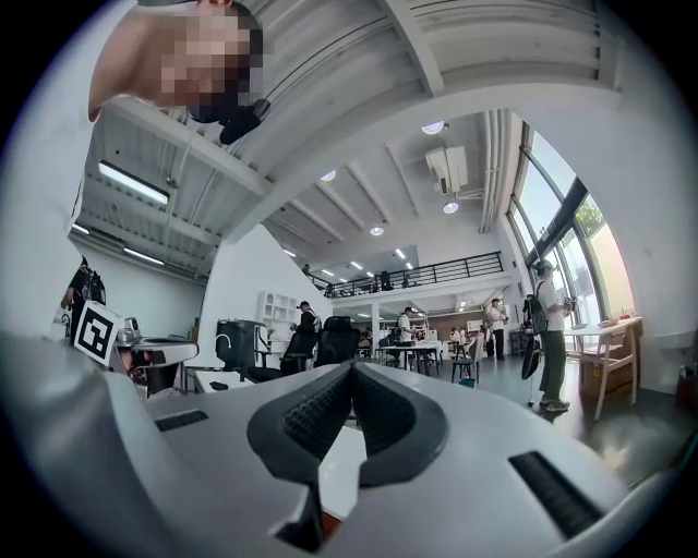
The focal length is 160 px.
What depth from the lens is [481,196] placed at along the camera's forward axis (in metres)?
3.230

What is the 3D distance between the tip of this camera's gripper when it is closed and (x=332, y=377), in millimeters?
23

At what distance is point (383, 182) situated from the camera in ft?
12.666

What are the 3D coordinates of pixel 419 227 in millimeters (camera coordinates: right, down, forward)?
(2035, -1766, 4764)

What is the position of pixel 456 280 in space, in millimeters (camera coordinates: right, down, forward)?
(2822, -89, 4100)

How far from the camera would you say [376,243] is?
17.358 feet

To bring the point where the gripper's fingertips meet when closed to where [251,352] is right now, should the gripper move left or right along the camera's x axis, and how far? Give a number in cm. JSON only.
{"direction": "left", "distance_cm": 111.6}

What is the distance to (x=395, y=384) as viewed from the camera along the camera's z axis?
2.96 inches

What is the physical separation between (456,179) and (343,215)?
3.285 m

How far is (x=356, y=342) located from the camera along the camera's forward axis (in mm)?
1459

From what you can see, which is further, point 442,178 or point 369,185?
point 369,185

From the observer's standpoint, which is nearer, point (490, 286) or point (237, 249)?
point (237, 249)

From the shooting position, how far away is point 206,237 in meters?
1.889

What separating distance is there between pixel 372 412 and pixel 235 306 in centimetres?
264.4

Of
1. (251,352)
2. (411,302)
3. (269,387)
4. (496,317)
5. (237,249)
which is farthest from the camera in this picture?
(411,302)

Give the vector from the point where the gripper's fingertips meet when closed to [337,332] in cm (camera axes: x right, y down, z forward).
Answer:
(-14.9, 41.4, 140.8)

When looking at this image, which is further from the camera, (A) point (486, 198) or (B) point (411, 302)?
(B) point (411, 302)

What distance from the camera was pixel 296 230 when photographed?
5000 millimetres

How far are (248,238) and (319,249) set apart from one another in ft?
12.113

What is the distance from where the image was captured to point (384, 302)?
5.044m

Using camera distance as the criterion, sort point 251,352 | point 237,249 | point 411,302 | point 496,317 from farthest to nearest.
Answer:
point 411,302, point 496,317, point 237,249, point 251,352

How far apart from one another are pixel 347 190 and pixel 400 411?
15.927 feet

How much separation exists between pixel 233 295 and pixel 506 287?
19.563 feet

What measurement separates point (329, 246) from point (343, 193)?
88.25 inches

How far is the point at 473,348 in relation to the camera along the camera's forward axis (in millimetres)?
1962

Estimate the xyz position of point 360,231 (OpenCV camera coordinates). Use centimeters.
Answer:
(23.1, -185.3, 565.0)

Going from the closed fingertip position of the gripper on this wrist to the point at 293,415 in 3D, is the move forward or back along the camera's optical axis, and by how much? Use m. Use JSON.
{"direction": "back", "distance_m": 0.052}
